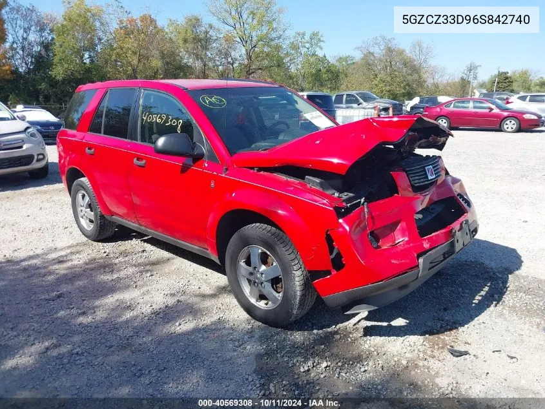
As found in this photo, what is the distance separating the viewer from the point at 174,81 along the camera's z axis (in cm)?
436

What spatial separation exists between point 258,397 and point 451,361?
1336 millimetres

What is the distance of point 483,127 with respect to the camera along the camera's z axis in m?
18.6

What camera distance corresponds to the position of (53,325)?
11.8ft

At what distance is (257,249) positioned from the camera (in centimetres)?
337

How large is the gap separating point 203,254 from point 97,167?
5.98 feet

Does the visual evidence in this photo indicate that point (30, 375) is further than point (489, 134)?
No

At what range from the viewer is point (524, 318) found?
3.52m

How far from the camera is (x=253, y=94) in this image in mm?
4289

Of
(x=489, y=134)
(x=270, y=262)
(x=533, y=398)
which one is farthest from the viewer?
(x=489, y=134)

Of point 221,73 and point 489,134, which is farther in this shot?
point 221,73

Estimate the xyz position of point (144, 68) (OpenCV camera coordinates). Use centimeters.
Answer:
(-953, -1018, 3318)

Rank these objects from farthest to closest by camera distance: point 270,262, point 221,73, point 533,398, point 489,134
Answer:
point 221,73 → point 489,134 → point 270,262 → point 533,398

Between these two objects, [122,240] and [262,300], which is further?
[122,240]

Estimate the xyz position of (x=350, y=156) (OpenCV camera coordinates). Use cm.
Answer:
(53, -32, 297)

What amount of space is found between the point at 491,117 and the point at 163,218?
17574mm

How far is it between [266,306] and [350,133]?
57.3 inches

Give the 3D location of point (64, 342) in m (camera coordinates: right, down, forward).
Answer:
(-1.57, 1.04, 3.37)

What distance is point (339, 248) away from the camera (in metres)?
2.88

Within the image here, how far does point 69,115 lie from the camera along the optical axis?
557 cm

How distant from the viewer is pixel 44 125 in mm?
16744

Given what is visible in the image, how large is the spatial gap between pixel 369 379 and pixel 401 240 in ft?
3.10

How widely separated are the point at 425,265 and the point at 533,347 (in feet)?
3.35
